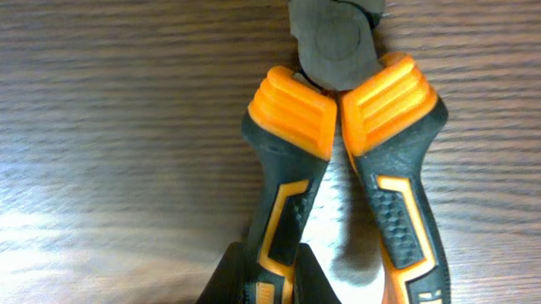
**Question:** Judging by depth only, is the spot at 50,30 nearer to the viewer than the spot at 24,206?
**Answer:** Yes

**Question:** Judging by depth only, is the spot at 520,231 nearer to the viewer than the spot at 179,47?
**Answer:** No

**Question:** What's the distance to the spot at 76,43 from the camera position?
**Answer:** 0.067 m

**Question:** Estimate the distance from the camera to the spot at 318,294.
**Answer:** 0.061 m

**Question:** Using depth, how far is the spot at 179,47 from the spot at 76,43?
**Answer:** 0.025 m

